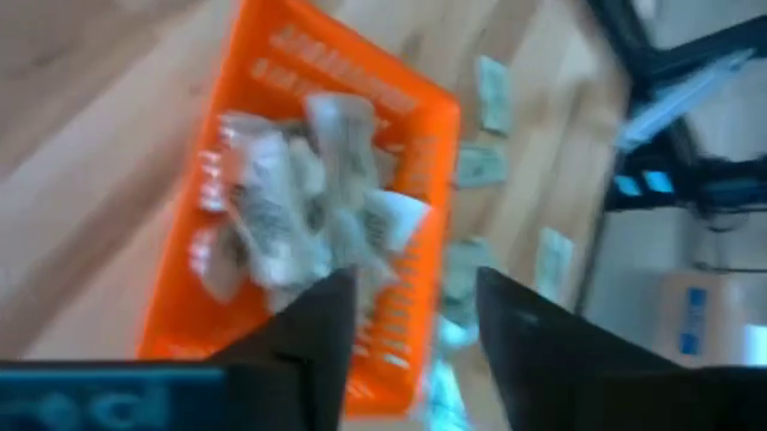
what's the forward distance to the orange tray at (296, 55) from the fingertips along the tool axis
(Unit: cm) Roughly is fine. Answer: 9 cm.
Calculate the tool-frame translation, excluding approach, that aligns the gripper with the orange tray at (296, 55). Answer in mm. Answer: Left 51 mm, then up 65 mm.
